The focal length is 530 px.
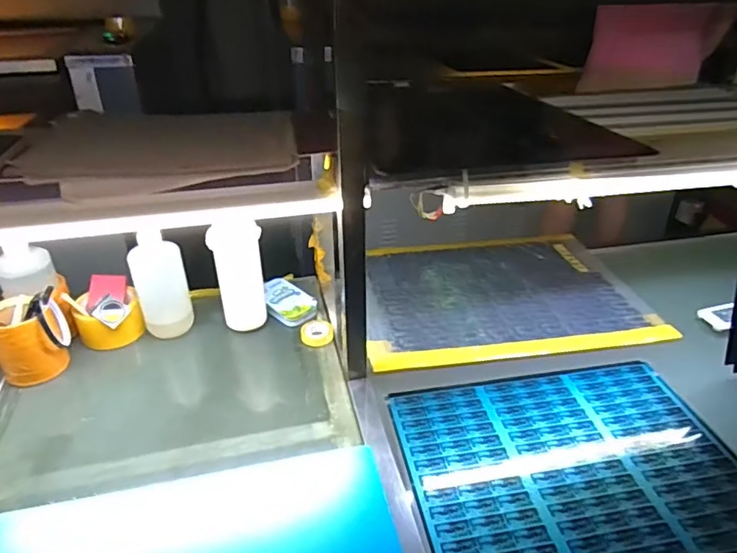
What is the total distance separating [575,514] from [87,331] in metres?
0.675

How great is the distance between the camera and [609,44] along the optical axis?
152.5 centimetres

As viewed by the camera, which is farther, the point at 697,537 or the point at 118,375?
the point at 118,375

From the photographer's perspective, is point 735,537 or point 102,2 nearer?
point 735,537

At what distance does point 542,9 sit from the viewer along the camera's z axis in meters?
2.509

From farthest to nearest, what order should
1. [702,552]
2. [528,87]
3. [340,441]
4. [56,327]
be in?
[528,87] → [56,327] → [340,441] → [702,552]

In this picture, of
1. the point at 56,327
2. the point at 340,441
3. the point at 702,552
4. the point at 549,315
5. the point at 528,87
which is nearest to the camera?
the point at 702,552

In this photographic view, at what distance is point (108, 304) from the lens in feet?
2.514

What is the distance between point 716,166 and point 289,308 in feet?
2.048

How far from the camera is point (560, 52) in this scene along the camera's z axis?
255.3 centimetres

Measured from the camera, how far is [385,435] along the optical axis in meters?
0.662

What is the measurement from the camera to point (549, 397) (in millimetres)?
717

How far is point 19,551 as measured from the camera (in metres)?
0.540

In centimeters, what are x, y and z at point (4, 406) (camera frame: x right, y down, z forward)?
(-47.2, 16.9, 69.1)

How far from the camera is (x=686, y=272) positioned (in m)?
0.877

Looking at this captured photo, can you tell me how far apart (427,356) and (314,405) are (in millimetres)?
183

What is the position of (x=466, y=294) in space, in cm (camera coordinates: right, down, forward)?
(17.7, 3.3, 96.0)

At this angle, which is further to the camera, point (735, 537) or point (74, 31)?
point (74, 31)

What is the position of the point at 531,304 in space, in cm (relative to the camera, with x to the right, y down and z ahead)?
(28.2, 4.8, 92.4)

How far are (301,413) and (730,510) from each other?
0.502 meters

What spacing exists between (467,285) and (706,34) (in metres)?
1.096

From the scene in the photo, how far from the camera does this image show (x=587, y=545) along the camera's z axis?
54.2 centimetres

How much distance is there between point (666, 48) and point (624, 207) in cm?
56.4
